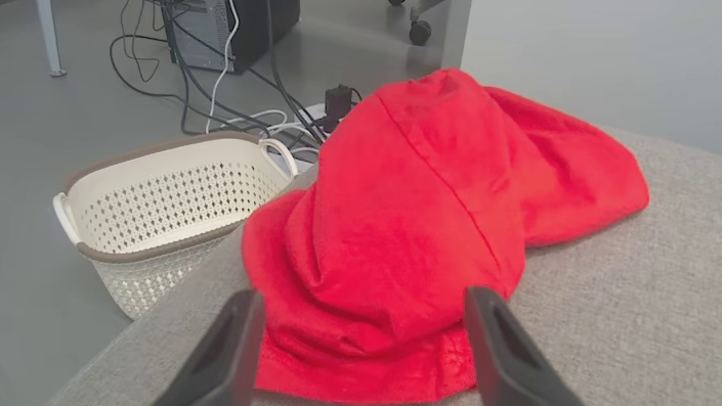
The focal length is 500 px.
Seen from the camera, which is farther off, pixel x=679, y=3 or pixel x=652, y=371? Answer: pixel x=679, y=3
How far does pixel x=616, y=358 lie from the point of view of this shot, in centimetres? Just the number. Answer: 19.4
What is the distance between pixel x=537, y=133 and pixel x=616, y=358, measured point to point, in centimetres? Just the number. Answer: 15.4
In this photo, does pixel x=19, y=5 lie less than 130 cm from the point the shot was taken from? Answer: no
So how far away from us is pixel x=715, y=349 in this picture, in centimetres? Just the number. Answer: 19.6
